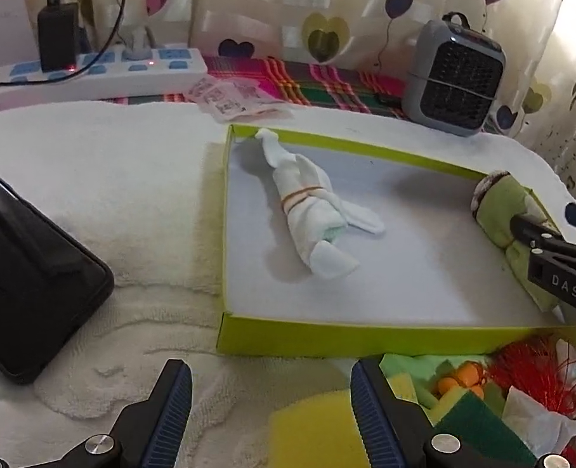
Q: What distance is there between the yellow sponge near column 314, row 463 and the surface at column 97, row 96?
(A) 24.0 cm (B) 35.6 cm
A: B
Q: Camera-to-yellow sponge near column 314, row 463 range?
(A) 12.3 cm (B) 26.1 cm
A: A
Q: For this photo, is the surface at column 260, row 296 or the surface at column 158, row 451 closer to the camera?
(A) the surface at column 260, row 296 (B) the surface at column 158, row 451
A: B
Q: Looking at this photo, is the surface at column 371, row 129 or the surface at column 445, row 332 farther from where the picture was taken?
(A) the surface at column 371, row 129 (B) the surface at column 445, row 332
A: A
